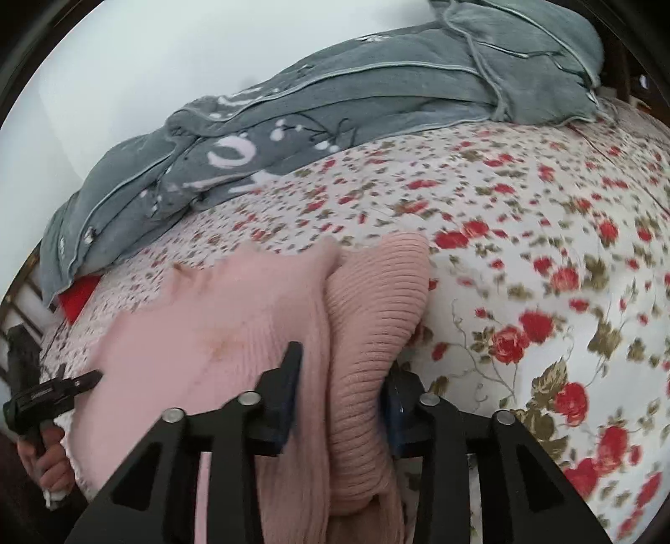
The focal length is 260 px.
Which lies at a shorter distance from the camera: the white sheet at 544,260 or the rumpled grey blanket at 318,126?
I'd say the white sheet.
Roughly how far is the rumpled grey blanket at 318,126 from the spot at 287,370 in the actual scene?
38.9 cm
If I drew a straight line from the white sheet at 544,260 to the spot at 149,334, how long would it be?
It comes to 35.1 cm.
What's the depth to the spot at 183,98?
Around 53.8 cm.
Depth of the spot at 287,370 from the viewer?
Estimated at 9.4 cm.
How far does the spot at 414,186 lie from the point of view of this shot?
Depth: 23.4 cm.
